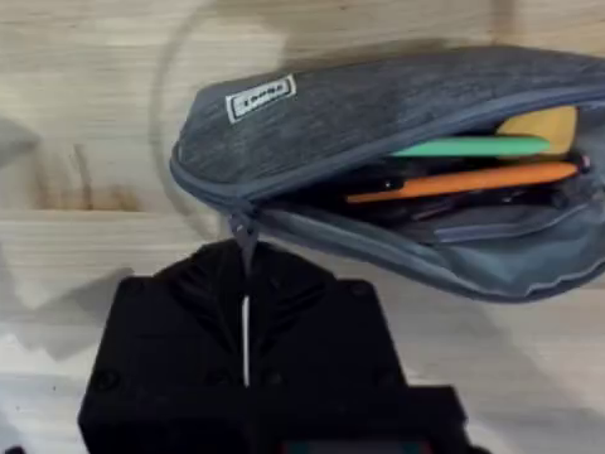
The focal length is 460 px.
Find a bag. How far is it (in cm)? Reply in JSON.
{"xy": [289, 134], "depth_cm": 21.9}
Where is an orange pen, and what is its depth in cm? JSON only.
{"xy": [543, 172], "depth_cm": 23.3}
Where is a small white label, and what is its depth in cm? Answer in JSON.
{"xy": [246, 101], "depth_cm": 23.4}
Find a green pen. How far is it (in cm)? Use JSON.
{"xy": [498, 145], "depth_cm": 23.4}
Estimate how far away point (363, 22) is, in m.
0.263
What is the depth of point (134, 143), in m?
0.297
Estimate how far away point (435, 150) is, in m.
0.234
